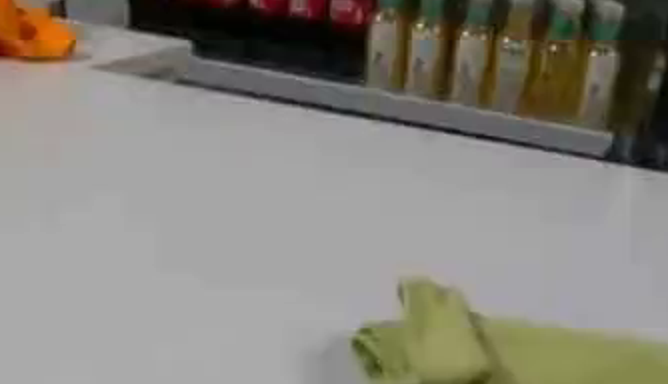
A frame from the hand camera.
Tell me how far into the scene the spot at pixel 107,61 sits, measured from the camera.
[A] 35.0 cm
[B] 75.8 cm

B

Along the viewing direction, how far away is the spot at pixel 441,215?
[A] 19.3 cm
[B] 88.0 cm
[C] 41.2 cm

C

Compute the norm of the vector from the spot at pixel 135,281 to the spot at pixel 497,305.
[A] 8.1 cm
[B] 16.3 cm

B

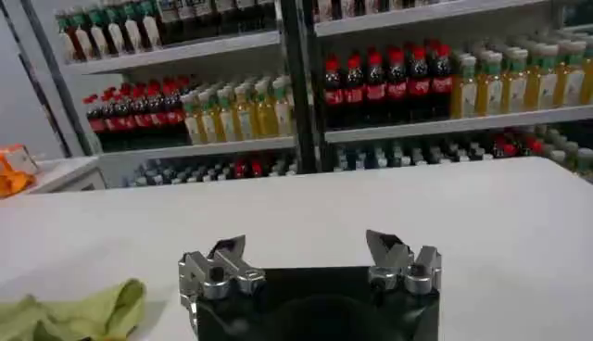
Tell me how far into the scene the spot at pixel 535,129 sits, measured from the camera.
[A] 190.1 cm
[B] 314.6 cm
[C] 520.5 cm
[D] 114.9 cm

D

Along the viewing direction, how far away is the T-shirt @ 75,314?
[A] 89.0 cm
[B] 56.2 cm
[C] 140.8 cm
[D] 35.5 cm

D

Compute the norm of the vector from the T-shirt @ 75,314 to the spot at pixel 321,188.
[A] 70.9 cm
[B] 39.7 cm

B

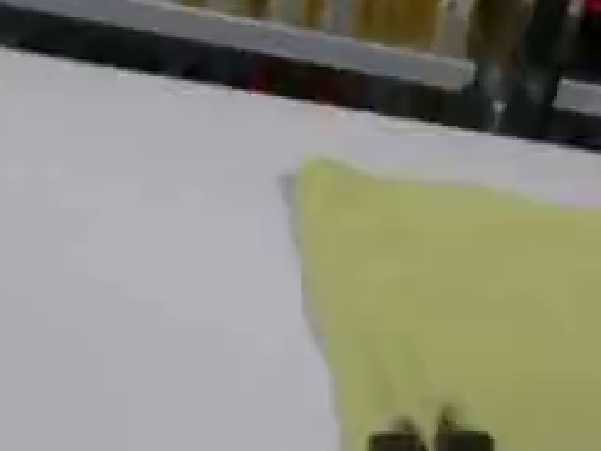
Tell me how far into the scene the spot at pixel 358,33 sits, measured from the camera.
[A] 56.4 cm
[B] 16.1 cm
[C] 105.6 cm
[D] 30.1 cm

C

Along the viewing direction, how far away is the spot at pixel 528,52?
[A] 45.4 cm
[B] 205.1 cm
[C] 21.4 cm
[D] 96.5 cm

D

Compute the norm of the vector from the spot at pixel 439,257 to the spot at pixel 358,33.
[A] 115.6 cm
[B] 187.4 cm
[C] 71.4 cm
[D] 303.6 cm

C

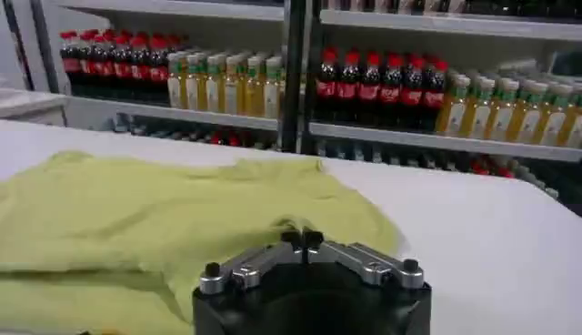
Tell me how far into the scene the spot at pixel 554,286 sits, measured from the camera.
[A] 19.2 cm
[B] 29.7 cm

B

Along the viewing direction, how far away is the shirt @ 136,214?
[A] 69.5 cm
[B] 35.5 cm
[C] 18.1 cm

B

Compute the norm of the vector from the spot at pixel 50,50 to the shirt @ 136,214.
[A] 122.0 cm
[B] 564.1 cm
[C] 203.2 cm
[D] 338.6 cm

C

